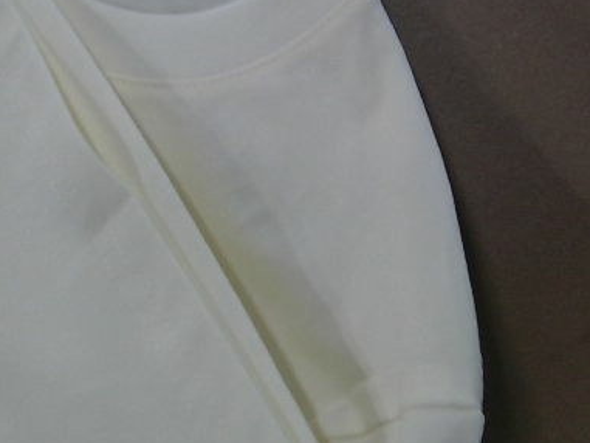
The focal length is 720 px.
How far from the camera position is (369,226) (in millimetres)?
202

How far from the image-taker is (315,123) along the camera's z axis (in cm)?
21.1

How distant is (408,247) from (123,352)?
0.10 metres

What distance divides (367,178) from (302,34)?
0.05m

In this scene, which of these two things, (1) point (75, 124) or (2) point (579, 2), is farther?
(1) point (75, 124)

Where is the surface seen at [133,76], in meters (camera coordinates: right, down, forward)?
(-0.051, -0.046, 0.231)

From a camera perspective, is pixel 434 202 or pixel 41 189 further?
pixel 41 189

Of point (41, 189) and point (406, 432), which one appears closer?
point (406, 432)

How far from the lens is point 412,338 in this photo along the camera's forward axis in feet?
0.62

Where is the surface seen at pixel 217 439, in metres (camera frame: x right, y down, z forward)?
(-0.023, 0.065, 0.213)

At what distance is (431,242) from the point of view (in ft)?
0.63

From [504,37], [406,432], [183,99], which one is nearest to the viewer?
[406,432]

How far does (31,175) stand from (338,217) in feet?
0.35

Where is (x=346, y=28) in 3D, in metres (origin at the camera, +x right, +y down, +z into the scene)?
(0.015, -0.056, 0.208)

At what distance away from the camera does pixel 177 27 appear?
0.742 ft

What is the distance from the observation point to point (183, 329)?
0.22m

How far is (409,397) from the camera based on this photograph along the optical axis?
18.3 centimetres

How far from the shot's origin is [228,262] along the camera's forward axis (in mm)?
217

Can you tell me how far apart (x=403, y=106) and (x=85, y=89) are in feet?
0.34

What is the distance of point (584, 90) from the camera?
0.613 ft

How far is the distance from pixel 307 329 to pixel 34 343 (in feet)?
0.31

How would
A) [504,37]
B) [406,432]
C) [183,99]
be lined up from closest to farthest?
[406,432] → [504,37] → [183,99]

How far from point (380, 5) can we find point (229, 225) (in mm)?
78
